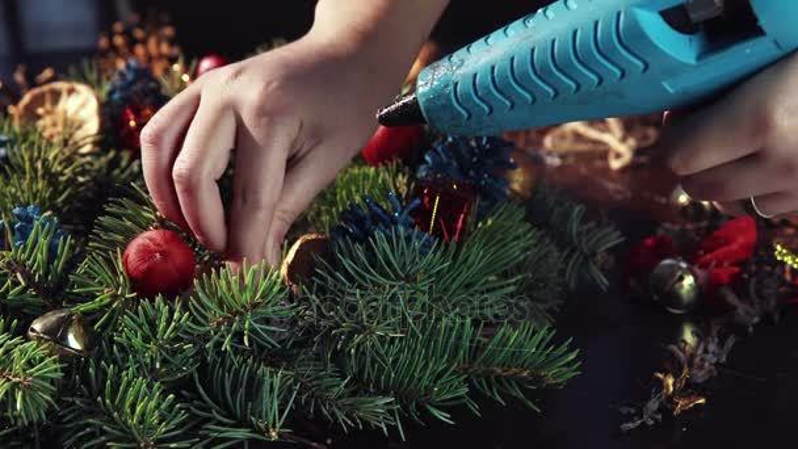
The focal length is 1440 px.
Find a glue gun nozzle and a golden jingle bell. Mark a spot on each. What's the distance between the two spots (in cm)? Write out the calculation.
Glue gun nozzle: at (402, 112), depth ≈ 59.7 cm
Golden jingle bell: at (61, 332), depth ≈ 55.2 cm
Offset in the image plane ≈ 15.8 cm
Depth offset = 59.7 - 55.2 = 4.5 cm
Distance = √(offset in the image plane² + depth offset²) = √(15.8² + 4.5²) = 16.4 cm
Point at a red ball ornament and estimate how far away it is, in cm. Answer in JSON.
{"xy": [159, 263], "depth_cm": 58.3}
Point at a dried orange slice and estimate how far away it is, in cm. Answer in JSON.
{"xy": [62, 113], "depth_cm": 76.4}
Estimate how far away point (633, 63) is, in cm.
55.6
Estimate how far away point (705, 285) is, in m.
0.71
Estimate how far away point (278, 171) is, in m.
0.59
